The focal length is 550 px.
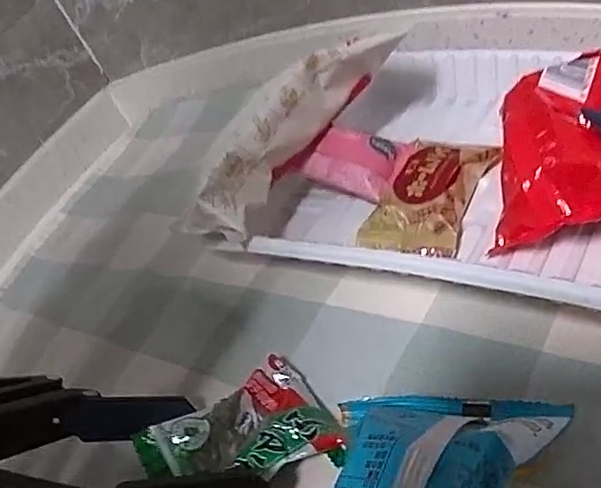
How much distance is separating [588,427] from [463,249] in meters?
0.108

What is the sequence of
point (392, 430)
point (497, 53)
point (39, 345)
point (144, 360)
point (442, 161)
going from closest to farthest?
point (392, 430), point (442, 161), point (144, 360), point (497, 53), point (39, 345)

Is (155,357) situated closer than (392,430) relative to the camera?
No

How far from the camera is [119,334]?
0.327 m

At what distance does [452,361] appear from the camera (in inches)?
8.11

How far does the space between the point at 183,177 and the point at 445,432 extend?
1.144 ft

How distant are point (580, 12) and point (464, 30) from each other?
7.9cm

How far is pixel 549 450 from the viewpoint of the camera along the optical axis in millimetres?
161

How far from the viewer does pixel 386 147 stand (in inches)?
11.90

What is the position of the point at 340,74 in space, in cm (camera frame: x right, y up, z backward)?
(1.8, 9.6, -29.6)

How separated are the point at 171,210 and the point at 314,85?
168mm

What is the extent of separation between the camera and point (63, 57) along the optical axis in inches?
22.86

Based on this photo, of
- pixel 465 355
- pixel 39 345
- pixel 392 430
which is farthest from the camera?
pixel 39 345

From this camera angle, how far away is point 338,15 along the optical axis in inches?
15.98

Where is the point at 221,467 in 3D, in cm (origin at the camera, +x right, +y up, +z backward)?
(-3.3, -8.3, -19.5)

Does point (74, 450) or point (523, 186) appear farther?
point (74, 450)

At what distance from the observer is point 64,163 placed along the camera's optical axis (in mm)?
582

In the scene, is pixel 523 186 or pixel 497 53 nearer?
pixel 523 186

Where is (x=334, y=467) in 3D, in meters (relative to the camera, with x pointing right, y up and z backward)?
(0.012, -0.085, -0.195)

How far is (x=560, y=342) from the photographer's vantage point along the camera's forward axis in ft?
0.625

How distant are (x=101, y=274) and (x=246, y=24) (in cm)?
24.4

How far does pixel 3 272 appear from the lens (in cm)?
52.4

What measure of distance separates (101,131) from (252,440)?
1.688 ft
